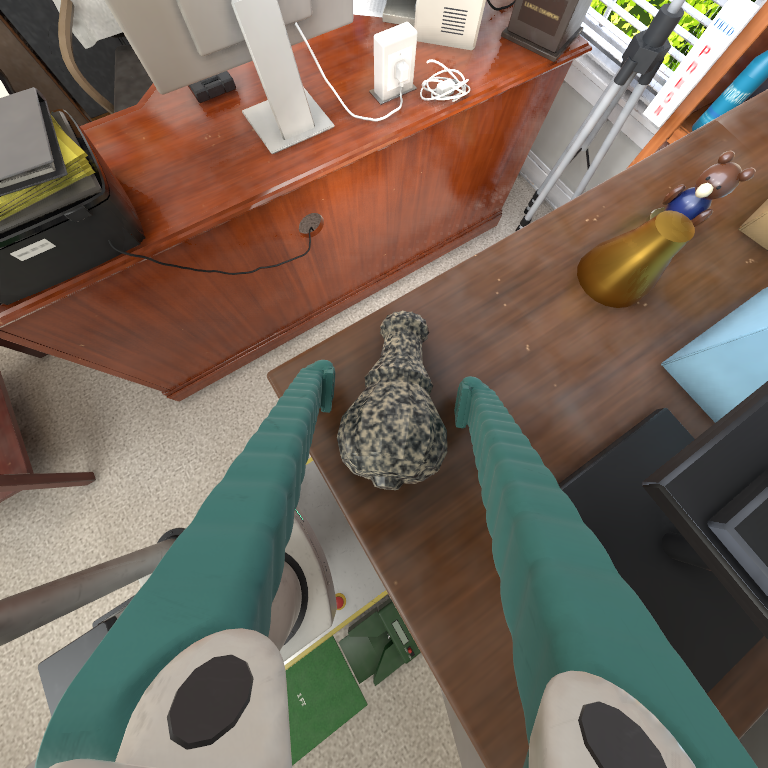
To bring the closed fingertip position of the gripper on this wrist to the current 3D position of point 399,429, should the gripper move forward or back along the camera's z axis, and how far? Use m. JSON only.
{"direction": "back", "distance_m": 0.075}

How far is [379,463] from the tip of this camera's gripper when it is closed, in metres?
0.09

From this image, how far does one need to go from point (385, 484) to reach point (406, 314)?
0.559 feet

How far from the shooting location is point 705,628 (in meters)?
0.27

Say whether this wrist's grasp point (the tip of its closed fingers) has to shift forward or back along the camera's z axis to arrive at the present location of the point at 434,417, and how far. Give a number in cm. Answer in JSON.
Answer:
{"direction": "back", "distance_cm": 5.1}

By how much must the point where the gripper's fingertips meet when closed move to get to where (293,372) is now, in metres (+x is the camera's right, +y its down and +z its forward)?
(-0.117, -0.021, 0.039)

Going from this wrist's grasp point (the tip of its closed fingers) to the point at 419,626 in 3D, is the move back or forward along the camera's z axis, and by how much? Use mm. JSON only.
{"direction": "back", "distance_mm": 25}

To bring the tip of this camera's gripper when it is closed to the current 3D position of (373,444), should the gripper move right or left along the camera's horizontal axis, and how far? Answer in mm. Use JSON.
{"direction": "left", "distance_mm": 20}

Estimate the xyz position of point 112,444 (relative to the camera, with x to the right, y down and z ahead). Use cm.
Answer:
(-123.7, 27.6, 133.5)

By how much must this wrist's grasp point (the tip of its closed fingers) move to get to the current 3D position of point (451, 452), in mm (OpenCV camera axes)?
(62, 67, 18)

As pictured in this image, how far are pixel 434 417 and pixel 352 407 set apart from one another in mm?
72

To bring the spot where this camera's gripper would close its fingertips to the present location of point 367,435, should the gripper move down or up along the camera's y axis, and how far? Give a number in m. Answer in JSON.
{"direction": "down", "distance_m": 0.033}

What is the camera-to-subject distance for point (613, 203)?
41.4 cm

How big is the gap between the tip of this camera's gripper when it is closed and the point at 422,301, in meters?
0.14

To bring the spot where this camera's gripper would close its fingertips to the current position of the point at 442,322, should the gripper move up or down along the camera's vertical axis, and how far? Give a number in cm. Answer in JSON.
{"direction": "up", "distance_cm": 8.4}

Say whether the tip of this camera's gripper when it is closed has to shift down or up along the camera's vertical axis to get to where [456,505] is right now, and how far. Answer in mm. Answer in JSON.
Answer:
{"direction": "down", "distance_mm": 119}

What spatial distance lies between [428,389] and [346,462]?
0.340 feet

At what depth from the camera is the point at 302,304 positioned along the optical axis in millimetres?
1310

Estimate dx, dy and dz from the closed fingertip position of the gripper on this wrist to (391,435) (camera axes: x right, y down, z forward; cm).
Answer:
(-0.6, 3.2, -7.6)

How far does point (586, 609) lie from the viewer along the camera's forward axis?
0.06 m
